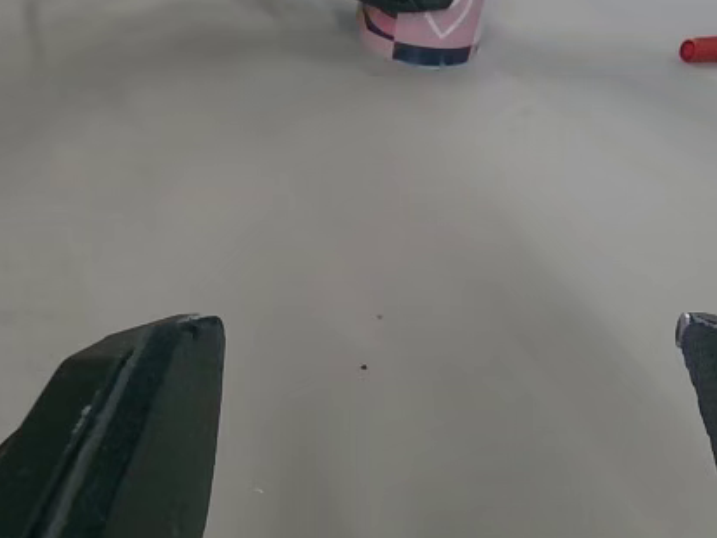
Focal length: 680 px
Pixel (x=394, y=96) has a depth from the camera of 308 mm.
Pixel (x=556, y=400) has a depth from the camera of 184 mm.
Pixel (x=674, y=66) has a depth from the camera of 376 mm.
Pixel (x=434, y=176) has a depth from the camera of 264 mm.
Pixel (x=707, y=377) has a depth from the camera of 93 mm.
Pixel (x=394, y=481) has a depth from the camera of 158 mm.
